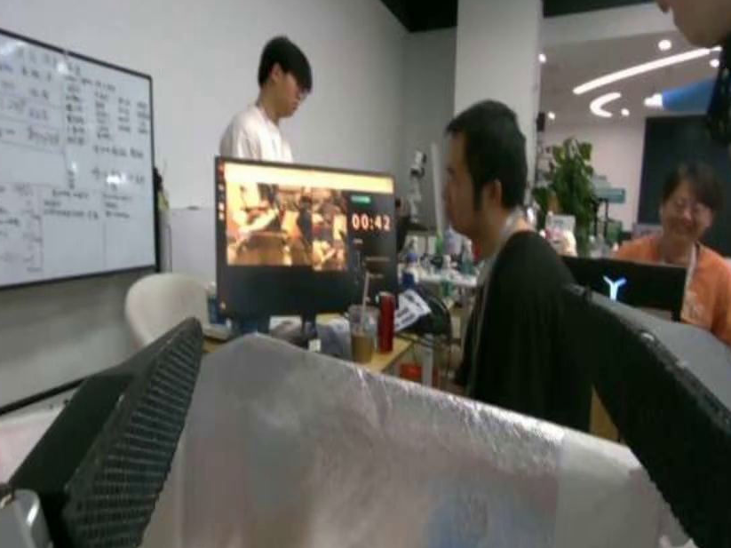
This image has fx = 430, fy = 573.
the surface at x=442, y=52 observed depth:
20.0 feet.
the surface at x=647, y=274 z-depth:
5.4 feet.
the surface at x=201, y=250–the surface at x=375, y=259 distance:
6.2 feet.
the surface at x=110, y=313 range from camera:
9.0 feet.
